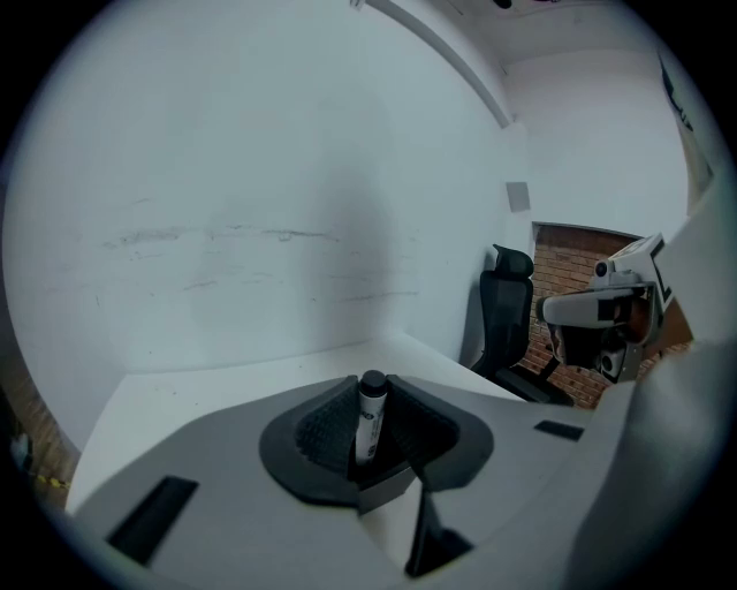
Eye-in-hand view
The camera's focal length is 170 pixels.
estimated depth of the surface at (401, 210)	472 mm
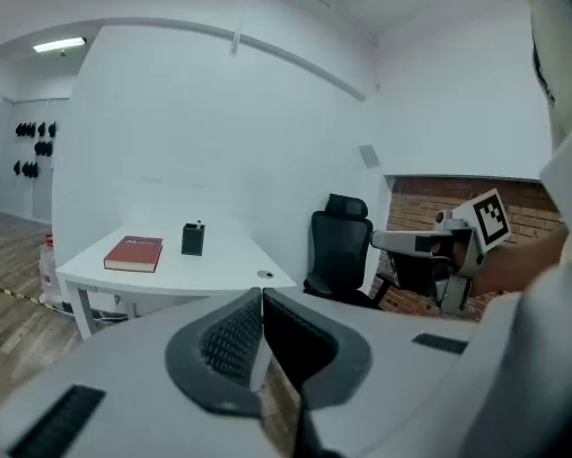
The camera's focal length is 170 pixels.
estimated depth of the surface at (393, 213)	1566 mm
